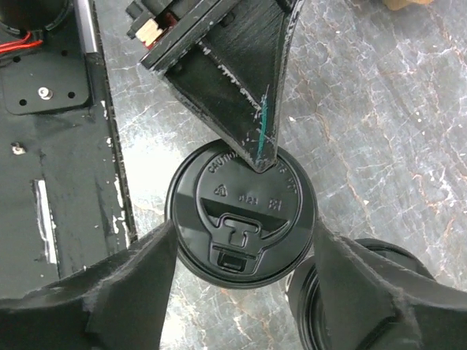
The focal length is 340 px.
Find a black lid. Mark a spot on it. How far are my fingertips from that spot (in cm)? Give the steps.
Where the fingertips would meet: pixel (244, 228), depth ≈ 15.0 cm
Black lid: pixel (241, 212), depth ≈ 19.2 cm
Forward = object depth - fingertip depth = 19.2 - 15.0 = 4.2 cm
Right of the fingertips ≈ -0.2 cm
Down from the fingertips ≈ -0.4 cm
Total distance = sqrt(forward^2 + right^2 + down^2) = sqrt(4.2^2 + (-0.2)^2 + (-0.4)^2) = 4.2 cm
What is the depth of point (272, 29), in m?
0.16
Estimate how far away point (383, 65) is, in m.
0.35
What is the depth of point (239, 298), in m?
0.30
